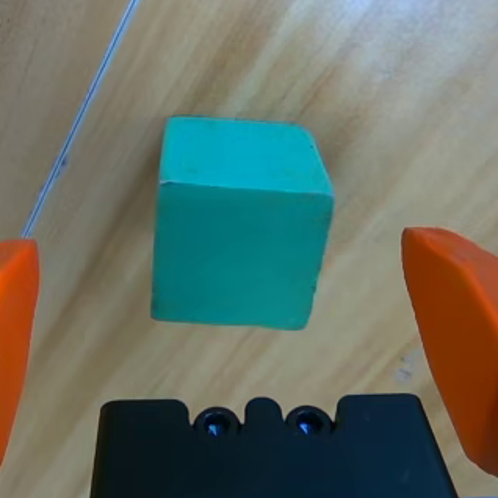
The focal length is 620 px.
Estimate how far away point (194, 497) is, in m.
0.067
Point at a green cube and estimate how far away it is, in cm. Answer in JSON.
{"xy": [245, 194], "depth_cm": 13.9}
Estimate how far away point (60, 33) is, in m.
0.161
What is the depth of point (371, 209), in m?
0.186
